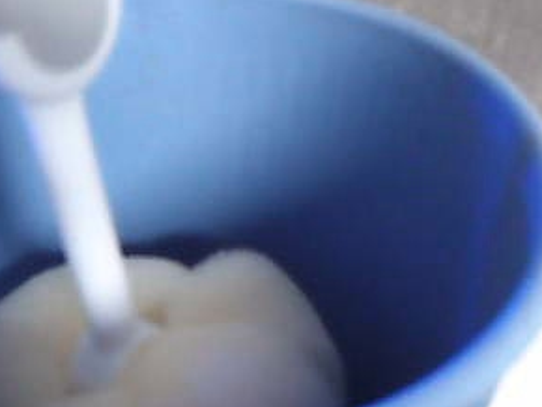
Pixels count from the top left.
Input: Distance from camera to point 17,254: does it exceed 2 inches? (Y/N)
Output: Y
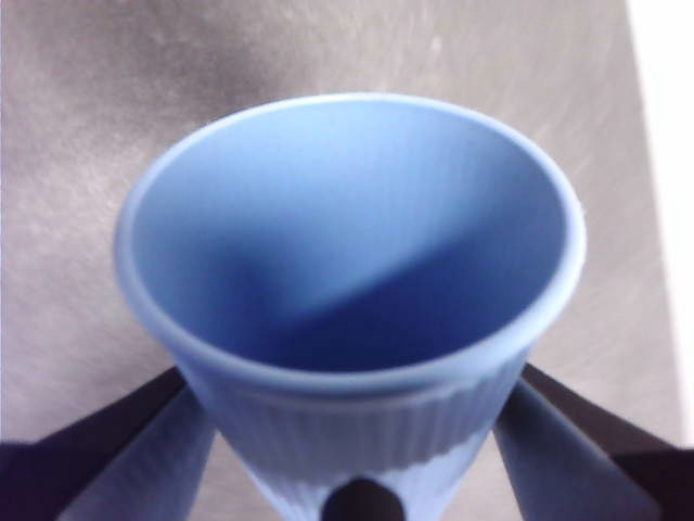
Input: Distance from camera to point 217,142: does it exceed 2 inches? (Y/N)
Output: Y
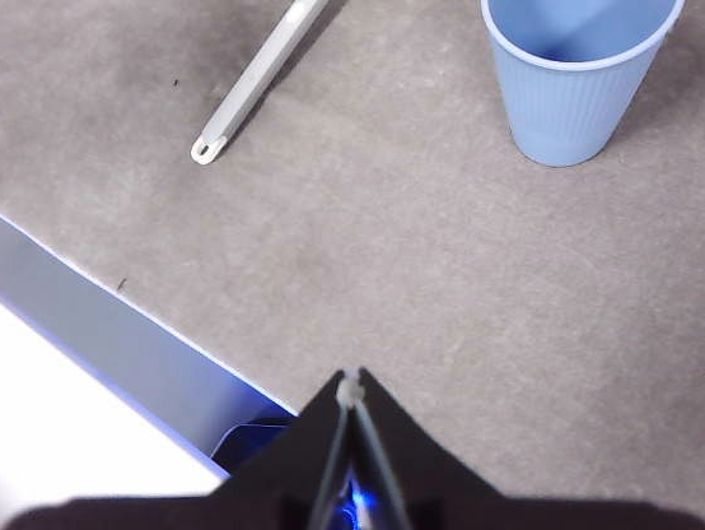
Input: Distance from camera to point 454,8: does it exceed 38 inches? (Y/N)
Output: N
